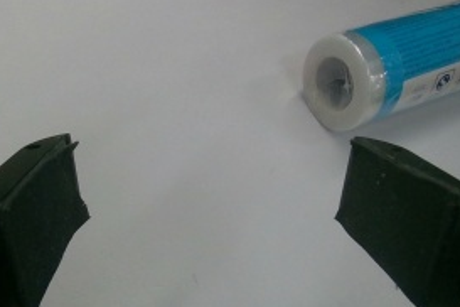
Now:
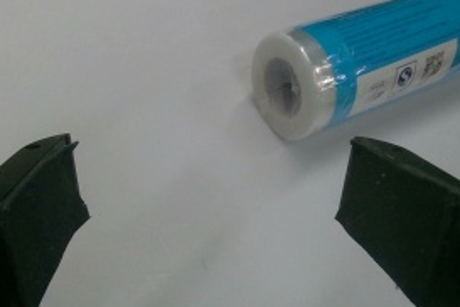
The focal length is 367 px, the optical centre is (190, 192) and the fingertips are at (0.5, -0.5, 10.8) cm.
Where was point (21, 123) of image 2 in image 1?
[27, 123]
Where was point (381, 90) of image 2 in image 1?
[421, 93]
